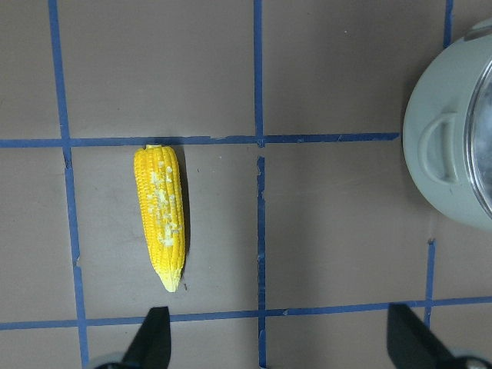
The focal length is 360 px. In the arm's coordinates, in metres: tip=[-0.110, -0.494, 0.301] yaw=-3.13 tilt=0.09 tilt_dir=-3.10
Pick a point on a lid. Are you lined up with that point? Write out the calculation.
Lid: pixel (479, 119)
Where the gripper would land: (238, 204)
Offset right in the picture: about 0.222 m
Offset up in the picture: about 0.096 m
Picture right, in the arm's axes = (cos(yaw), sin(yaw)) = (cos(-3.13), sin(-3.13)) = (-1.000, -0.012)
Picture up, in the arm's axes = (-sin(yaw), cos(yaw)) = (0.012, -1.000)
Move = offset right * picture right + offset up * picture up = 0.222 * (-1.000, -0.012) + 0.096 * (0.012, -1.000) = (-0.221, -0.099) m
New position = tip + move = (-0.110, -0.494) + (-0.221, -0.099) = (-0.331, -0.593) m
Length of the move = sqrt((-0.221)^2 + (-0.099)^2) = 0.242 m
Lined up (within 0.02 m)? 0.242 >= 0.02, so no
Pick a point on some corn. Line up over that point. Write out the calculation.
Corn: pixel (156, 167)
Where the gripper would land: (238, 204)
Offset right in the picture: about -0.094 m
Offset up in the picture: about 0.053 m
Picture right, in the arm's axes = (cos(yaw), sin(yaw)) = (cos(-3.13), sin(-3.13)) = (-1.000, -0.012)
Picture up, in the arm's axes = (-sin(yaw), cos(yaw)) = (0.012, -1.000)
Move = offset right * picture right + offset up * picture up = -0.094 * (-1.000, -0.012) + 0.053 * (0.012, -1.000) = (0.095, -0.052) m
New position = tip + move = (-0.110, -0.494) + (0.095, -0.052) = (-0.015, -0.546) m
Length of the move = sqrt(0.095^2 + (-0.052)^2) = 0.108 m
Lined up before moving (within 0.02 m)? 0.108 >= 0.02, so no
